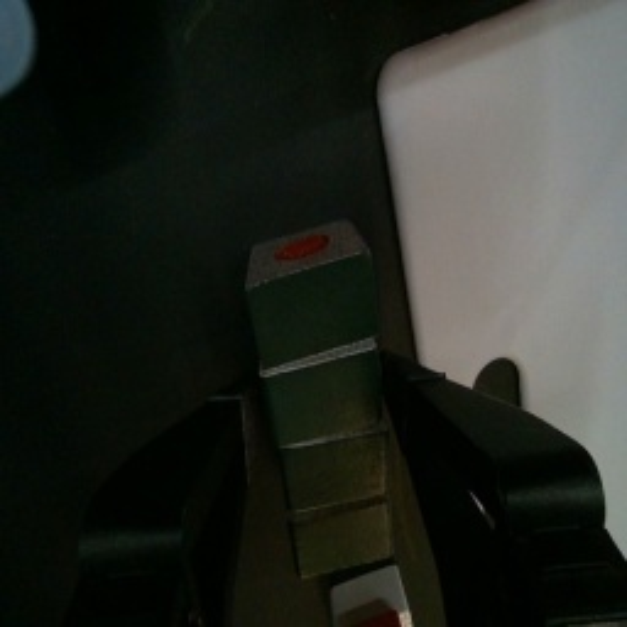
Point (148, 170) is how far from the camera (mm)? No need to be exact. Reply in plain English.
From the viewpoint of this photo, point (148, 170) is 121 millimeters away.
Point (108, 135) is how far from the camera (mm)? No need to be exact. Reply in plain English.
From the viewpoint of this photo, point (108, 135) is 118 millimeters away.
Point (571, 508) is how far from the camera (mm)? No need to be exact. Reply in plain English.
From the viewpoint of this photo, point (571, 508) is 72 millimeters away.
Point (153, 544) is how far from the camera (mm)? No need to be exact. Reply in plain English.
From the viewpoint of this photo, point (153, 544) is 69 millimeters away.
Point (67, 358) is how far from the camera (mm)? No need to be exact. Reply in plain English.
From the viewpoint of this photo, point (67, 358) is 137 millimeters away.
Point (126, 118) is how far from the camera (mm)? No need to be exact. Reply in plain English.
From the viewpoint of this photo, point (126, 118) is 117 millimeters away.
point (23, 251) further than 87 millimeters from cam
yes
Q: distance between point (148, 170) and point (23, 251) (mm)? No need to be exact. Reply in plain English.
Straight-line distance, point (148, 170) to point (23, 251): 48 millimeters.
